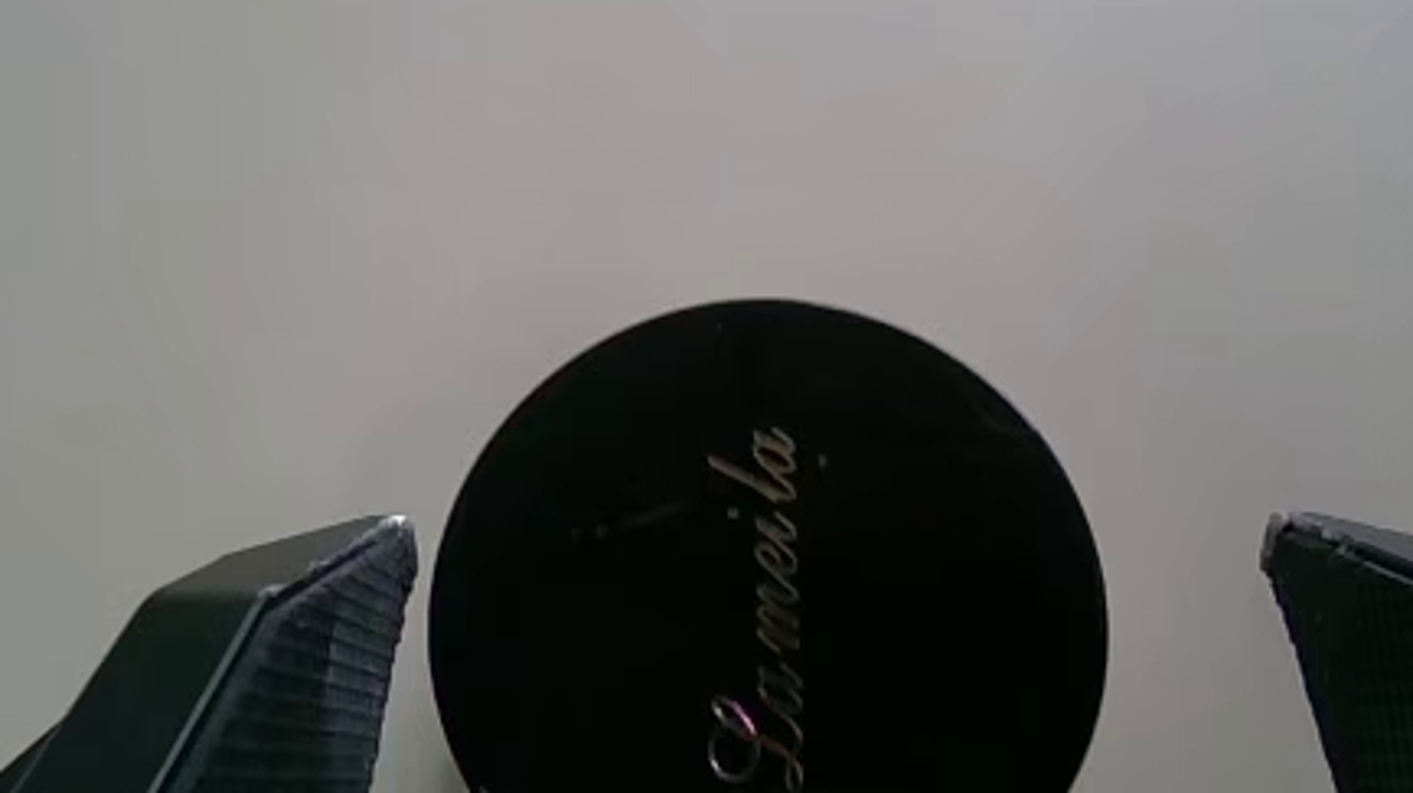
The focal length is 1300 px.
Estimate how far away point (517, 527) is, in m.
0.094
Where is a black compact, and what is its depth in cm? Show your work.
Pixel: (768, 592)
Edges: (432, 633), (1104, 633)
Size in the image = 1104 − 432 = 672 px
True size ≈ 4.8 cm
Distance = focal length × true size / size in the image = 1300 × 4.8 / 672 = 9.3 cm
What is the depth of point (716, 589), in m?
0.092
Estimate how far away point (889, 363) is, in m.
0.097
